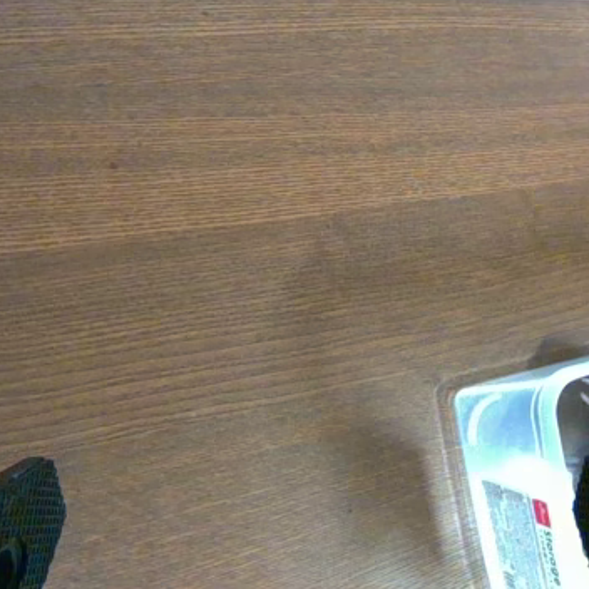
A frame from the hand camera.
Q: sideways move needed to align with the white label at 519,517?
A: 10.2 centimeters right to line up with the white label at 519,517.
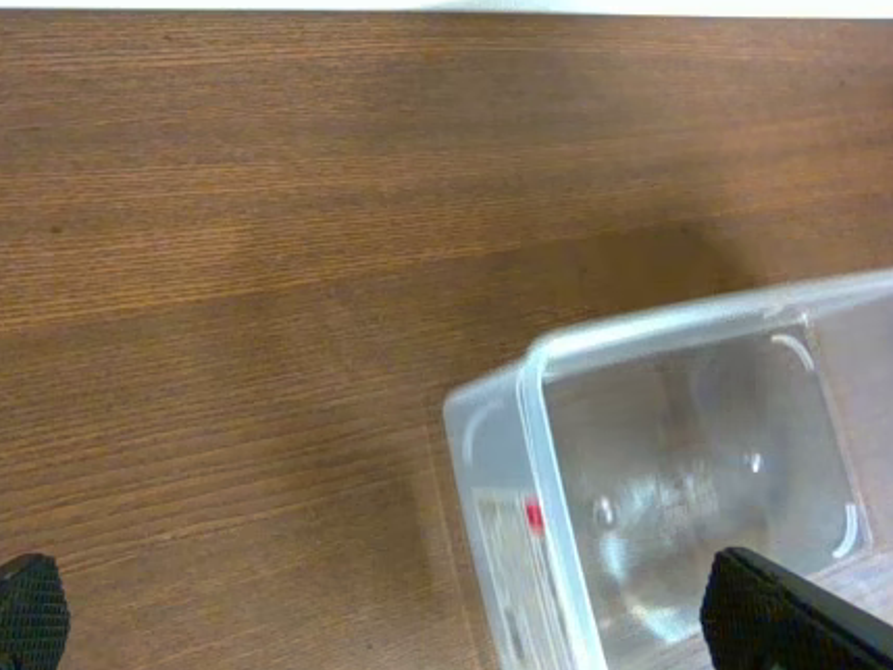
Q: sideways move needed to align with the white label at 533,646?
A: 6.7 centimeters right to line up with the white label at 533,646.
